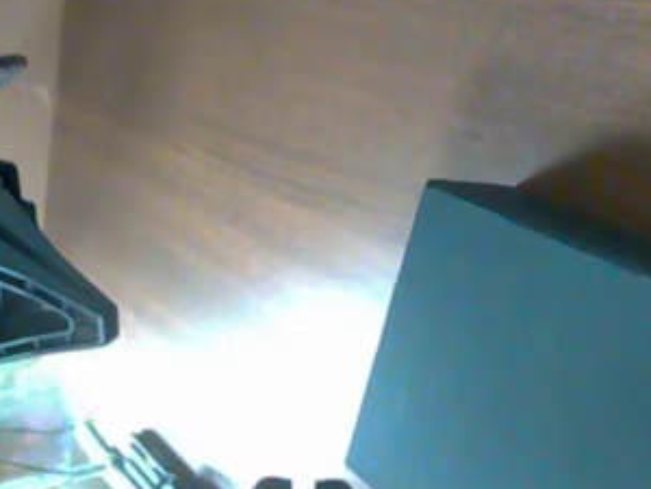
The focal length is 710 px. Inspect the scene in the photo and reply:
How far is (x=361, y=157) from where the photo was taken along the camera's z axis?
53.0 centimetres

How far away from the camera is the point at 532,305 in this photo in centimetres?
33.5

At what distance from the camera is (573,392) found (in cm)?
32.0

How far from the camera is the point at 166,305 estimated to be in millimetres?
749

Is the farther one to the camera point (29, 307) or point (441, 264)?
point (441, 264)

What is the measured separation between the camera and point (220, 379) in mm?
678

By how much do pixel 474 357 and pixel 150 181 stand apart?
1.647ft

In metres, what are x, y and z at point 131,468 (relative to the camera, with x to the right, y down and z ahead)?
(-0.213, 0.245, 0.760)

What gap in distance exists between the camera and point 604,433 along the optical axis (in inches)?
12.20

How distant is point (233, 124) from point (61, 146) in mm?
405

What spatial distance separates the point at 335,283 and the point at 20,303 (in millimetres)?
313

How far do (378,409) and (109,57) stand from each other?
0.605 m

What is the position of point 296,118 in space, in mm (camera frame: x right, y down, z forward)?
(-25, -104, 585)

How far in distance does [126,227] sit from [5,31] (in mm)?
329

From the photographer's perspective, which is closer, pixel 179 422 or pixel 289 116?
pixel 289 116

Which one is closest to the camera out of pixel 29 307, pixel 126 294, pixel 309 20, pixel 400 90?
pixel 29 307

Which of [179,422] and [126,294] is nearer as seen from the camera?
[179,422]

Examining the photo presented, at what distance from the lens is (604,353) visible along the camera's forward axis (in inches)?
12.18

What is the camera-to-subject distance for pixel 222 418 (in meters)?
0.676

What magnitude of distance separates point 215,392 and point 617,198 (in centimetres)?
43.3

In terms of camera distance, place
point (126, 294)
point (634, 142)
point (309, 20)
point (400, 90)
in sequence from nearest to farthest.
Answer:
1. point (634, 142)
2. point (400, 90)
3. point (309, 20)
4. point (126, 294)

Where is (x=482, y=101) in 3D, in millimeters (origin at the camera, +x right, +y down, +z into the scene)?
(99, -91, 451)

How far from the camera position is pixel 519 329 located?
0.340 m
